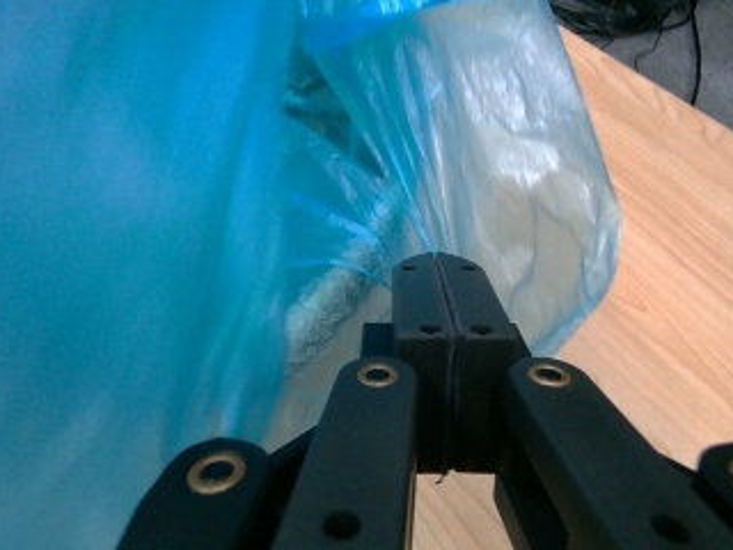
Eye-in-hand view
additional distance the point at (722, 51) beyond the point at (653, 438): 113 centimeters
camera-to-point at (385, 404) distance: 7 centimeters
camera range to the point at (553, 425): 6 centimeters
